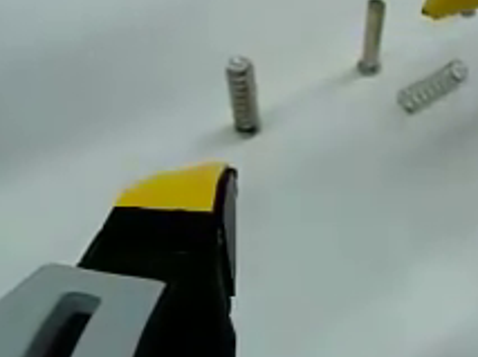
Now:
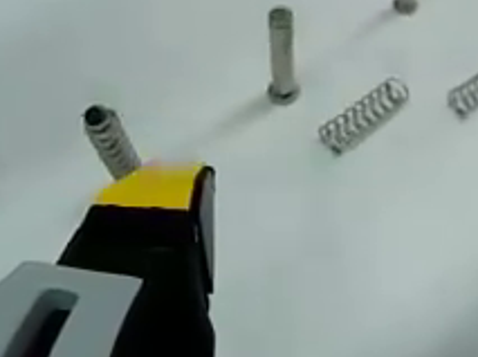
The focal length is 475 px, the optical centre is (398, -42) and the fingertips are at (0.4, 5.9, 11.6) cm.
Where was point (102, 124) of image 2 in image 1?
[243, 70]
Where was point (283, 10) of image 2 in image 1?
[378, 0]
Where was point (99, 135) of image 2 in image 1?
[239, 78]
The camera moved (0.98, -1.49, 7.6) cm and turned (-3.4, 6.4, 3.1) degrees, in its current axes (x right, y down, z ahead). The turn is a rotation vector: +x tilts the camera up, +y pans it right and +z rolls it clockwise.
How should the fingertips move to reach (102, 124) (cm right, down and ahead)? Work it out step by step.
Same point in image 1: (243, 70)
Lens distortion: too large to triangulate
Depth ≈ 14.9 cm
Right of the camera ≈ -11.4 cm
Down from the camera ≈ 6.4 cm
From the fingertips = (right, down, depth) - fingertips = (-11.4, 6.4, 14.9) - (0.4, 5.9, 11.6) = (-11.8, 0.5, 3.3) cm
Would the fingertips close on that exact spot? no
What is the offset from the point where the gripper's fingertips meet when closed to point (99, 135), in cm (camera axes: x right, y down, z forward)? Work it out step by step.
Same point in image 1: (239, 78)
Lens distortion: too large to triangulate
Depth ≈ 15.0 cm
Right of the camera ≈ -11.7 cm
Down from the camera ≈ 6.9 cm
From the fingertips = (right, down, depth) - fingertips = (-11.7, 6.9, 15.0) - (0.4, 5.9, 11.6) = (-12.1, 1.0, 3.4) cm
Would the fingertips close on that exact spot? no
